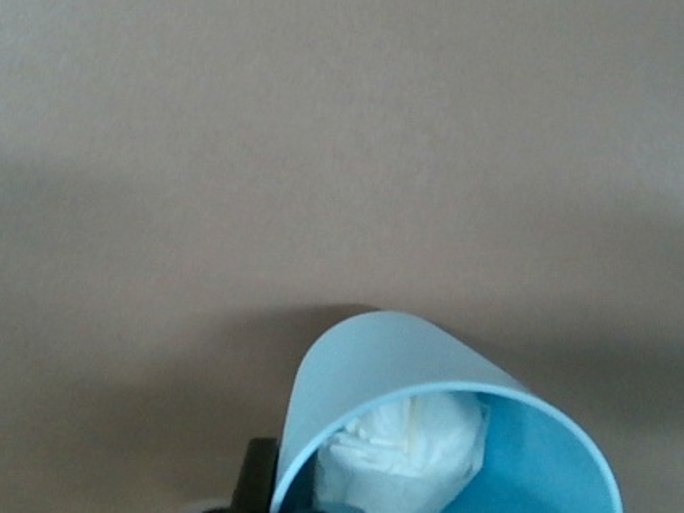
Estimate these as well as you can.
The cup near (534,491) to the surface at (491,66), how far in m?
0.13 m.
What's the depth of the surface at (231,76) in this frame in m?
0.19 m.
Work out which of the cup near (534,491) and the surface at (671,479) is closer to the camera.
The cup near (534,491).
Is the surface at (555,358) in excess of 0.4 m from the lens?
No.
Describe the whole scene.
A light blue cup lies tipped over on a plain greyish-brown surface, with its open end toward the bottom of the photo. A crumpled white item that looks like tissue or thin plastic is inside it. A dark object, perhaps part of the gripper, shows at the bottom edge beside the cup.
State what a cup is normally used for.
Holding drinks
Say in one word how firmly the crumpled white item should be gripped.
Gently
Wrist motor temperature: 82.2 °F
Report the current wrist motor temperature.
82.2 °F
